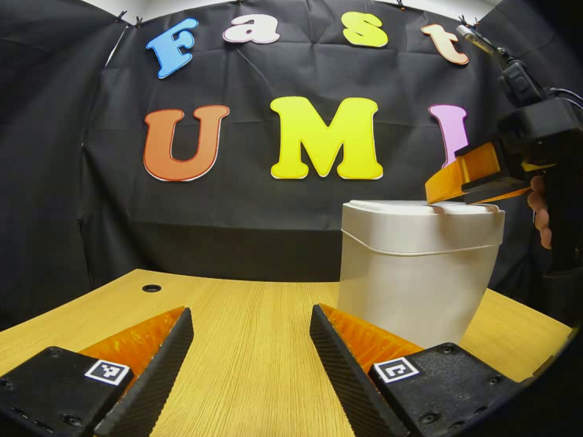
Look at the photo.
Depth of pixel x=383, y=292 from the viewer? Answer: 23.6 centimetres
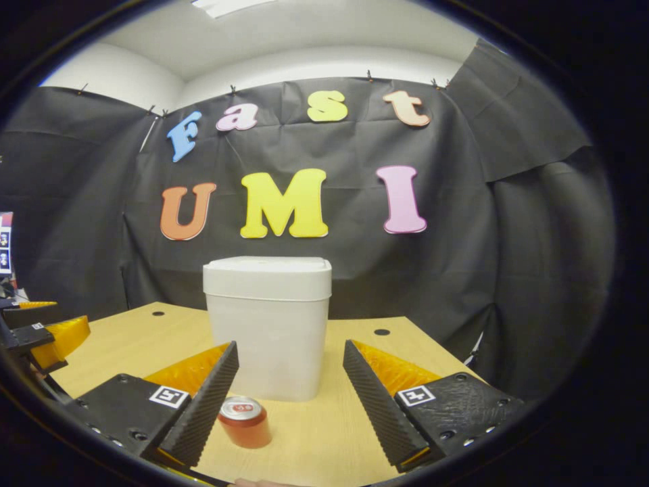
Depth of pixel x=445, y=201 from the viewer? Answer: 75.4 centimetres
